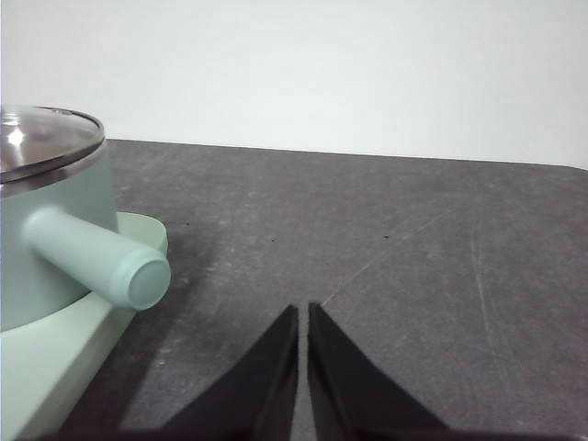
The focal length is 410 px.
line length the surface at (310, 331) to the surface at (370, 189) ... 50.3 cm
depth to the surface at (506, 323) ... 34.6 cm
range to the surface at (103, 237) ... 20.4 cm
